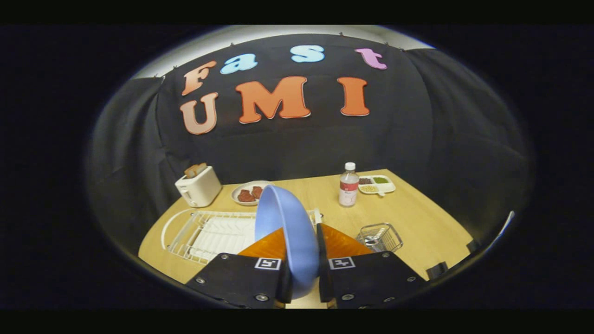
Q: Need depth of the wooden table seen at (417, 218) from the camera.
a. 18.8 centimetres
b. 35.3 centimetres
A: b
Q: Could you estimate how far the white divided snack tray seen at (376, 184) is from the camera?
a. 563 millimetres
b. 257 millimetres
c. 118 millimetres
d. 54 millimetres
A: a
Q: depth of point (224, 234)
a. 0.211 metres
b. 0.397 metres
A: b
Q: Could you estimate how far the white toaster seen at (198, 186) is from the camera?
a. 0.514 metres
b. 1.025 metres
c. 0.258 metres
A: a
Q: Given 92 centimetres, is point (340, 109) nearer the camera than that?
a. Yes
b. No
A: a
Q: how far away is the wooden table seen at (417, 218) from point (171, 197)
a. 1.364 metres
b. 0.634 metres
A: a
